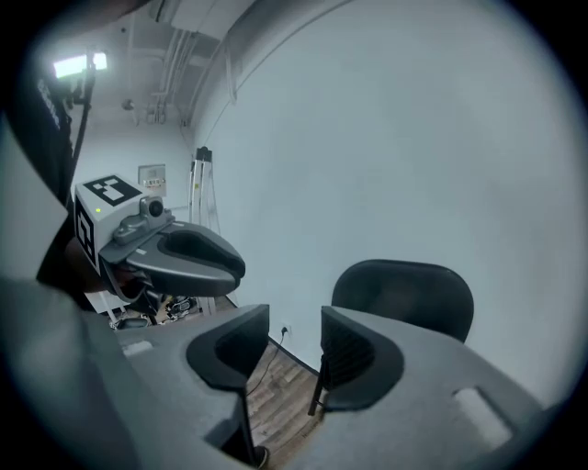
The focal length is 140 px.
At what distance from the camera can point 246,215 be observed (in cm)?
90.7

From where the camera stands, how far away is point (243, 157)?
0.824m

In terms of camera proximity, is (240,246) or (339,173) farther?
(240,246)

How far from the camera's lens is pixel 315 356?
0.705 meters

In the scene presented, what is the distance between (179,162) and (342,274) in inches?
115.67

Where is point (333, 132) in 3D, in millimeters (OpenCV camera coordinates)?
(136, -371, 415)

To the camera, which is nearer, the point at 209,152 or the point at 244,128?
the point at 244,128

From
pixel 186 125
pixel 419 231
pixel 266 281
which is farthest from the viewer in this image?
pixel 186 125

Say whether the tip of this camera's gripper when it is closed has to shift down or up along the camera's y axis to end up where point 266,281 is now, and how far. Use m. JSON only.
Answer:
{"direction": "down", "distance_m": 0.243}

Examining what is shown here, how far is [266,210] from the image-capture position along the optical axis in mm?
748

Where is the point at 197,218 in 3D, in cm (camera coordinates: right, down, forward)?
(-103.5, -19.0, 128.5)

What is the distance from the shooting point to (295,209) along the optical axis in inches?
24.10

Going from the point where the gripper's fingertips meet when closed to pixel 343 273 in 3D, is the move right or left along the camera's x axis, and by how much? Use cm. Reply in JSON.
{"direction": "right", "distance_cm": 18.1}

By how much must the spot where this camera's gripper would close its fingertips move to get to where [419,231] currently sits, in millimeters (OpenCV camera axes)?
(356, -67, 207)

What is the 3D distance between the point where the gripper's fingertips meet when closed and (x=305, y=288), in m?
0.587

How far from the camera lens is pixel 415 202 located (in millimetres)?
306

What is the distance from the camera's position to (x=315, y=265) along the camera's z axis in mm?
588

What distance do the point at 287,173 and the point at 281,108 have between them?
350mm

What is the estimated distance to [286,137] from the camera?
1.841 feet

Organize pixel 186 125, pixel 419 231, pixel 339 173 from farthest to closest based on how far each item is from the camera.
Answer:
1. pixel 186 125
2. pixel 339 173
3. pixel 419 231

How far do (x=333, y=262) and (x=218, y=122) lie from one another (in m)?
1.632

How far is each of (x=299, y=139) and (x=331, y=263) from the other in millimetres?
533

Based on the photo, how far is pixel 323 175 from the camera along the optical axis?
0.488 meters

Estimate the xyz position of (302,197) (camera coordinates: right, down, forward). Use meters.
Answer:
(0.030, -0.165, 0.573)

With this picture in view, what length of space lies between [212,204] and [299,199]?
4.020 ft

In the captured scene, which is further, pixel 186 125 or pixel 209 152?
pixel 186 125

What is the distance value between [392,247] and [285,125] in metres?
0.680
